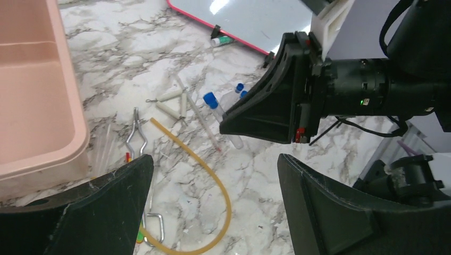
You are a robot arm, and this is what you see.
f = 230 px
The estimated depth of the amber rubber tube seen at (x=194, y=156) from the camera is 17 inches.
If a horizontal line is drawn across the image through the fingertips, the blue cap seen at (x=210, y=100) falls above it.
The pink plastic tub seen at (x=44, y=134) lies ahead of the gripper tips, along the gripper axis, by 6 inches.
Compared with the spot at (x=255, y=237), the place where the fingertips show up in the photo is higher.
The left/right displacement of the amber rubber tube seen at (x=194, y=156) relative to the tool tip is 2 inches left.
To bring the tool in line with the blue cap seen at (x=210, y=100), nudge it left.
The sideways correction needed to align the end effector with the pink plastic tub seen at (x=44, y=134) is 11 inches left.
